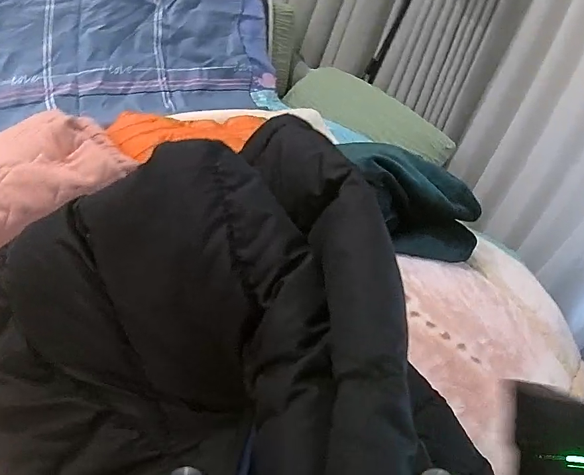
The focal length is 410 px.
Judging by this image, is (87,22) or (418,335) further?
(87,22)

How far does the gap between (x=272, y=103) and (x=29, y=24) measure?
2.437 feet

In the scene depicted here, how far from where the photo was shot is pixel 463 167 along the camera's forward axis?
118.9 centimetres

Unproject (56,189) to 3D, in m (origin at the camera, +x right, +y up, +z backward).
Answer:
(-0.201, 0.048, -0.306)

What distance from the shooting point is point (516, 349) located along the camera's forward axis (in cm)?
44.6

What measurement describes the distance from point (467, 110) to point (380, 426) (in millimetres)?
1285

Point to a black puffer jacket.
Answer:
[175,301]

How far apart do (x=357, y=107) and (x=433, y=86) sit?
287 millimetres

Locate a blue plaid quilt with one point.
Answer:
(10, 50)

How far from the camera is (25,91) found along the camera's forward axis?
769 mm

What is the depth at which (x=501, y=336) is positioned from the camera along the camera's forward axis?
0.453 meters

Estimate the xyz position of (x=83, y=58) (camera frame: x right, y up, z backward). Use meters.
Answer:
(-0.522, 0.472, -0.865)

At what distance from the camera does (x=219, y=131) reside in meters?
0.517

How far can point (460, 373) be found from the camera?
0.364 m

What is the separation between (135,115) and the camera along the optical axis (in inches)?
22.38

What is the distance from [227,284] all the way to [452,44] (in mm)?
1275

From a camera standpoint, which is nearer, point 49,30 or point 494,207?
point 49,30

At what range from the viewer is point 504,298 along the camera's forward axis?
1.788 ft

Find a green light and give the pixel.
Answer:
(581, 460)

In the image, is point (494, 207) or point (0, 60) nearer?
point (0, 60)
